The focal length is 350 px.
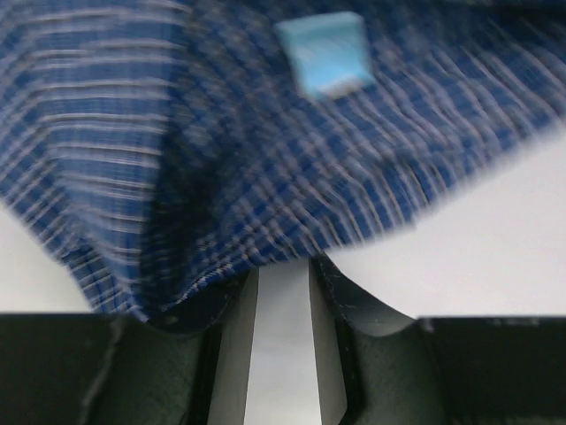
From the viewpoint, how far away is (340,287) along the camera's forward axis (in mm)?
97

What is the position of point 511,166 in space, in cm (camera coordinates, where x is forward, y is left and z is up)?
(13.3, -8.8, 1.7)

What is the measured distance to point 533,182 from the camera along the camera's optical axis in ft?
0.44

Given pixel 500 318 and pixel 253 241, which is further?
pixel 253 241

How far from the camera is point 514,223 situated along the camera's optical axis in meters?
0.14

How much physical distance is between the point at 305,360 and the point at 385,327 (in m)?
0.10

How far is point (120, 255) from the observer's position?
11.4 cm

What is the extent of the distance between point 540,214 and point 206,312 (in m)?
0.14

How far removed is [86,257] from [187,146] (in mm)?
60

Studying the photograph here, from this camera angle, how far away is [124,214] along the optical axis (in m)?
0.11

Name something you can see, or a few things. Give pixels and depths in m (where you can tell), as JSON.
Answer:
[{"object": "checked cloth", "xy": [221, 132], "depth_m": 0.130}, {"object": "pale blue label", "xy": [323, 53]}]

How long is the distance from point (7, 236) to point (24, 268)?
0.02 metres

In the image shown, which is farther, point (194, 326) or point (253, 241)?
point (253, 241)

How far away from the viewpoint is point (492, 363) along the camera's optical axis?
0.03 metres

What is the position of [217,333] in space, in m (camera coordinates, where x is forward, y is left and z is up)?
(0.063, 0.013, -0.023)

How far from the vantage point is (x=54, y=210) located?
129 millimetres

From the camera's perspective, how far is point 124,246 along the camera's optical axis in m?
0.11

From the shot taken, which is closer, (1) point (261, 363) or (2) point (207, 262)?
(2) point (207, 262)
